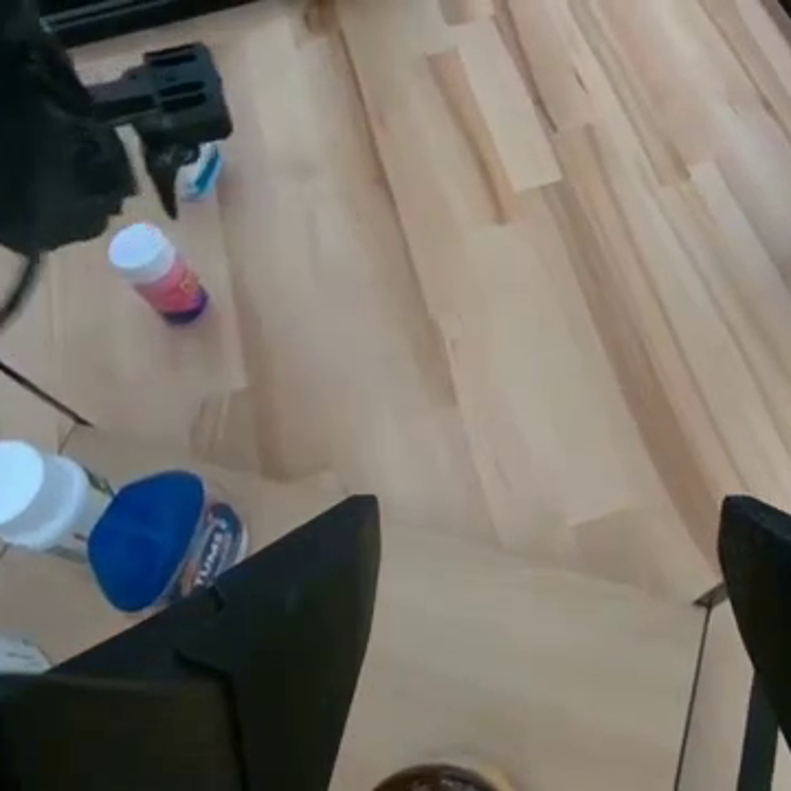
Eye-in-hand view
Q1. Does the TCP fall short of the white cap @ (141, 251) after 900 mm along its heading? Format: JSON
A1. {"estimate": false}

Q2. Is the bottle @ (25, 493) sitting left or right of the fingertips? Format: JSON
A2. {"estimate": "left"}

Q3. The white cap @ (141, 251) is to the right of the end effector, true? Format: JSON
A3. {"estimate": false}

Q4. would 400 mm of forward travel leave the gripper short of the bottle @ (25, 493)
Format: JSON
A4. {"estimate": false}

